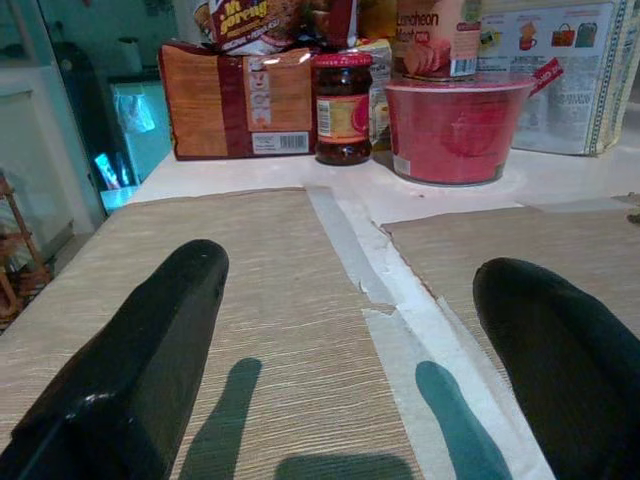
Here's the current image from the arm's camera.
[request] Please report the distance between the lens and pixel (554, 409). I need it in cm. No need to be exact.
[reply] 7 cm or so.
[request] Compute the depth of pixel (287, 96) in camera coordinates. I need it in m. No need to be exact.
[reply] Somewhere near 0.44 m.
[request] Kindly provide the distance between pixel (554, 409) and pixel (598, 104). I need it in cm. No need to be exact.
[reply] Roughly 42 cm.
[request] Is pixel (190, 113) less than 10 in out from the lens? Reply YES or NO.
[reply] NO.
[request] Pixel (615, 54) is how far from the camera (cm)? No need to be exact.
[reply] I'd say 36 cm.
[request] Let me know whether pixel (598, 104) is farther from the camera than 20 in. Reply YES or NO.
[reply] NO.
